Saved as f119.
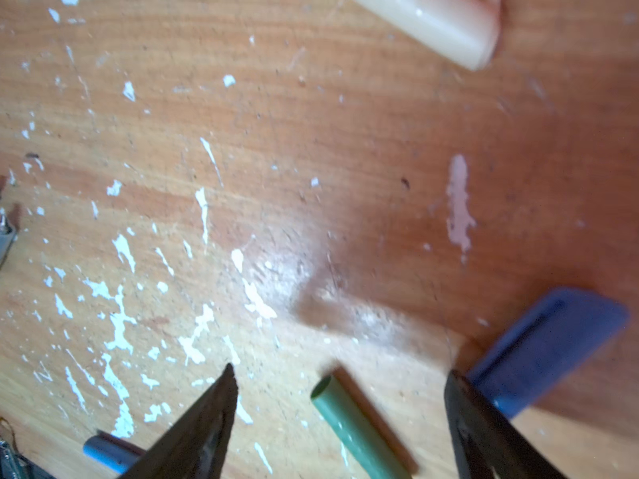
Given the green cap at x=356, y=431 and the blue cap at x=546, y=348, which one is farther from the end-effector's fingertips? The blue cap
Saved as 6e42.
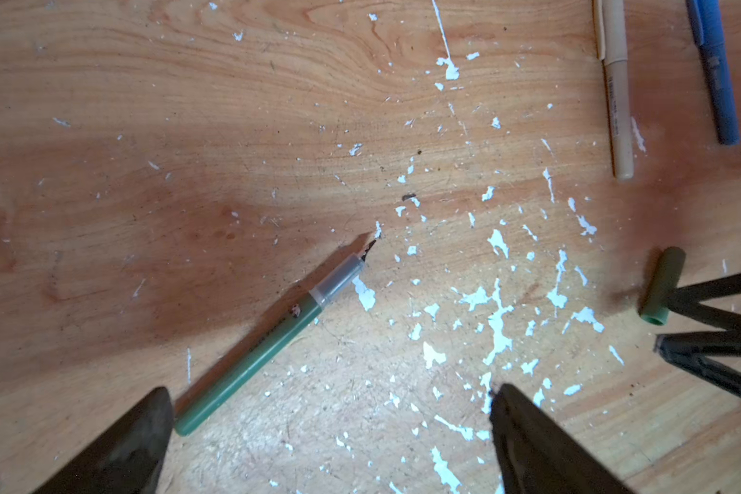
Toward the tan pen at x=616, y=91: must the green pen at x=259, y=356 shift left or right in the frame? Right
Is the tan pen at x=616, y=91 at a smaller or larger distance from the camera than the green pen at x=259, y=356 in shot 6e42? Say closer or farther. Farther
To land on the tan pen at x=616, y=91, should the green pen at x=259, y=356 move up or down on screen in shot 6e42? Up
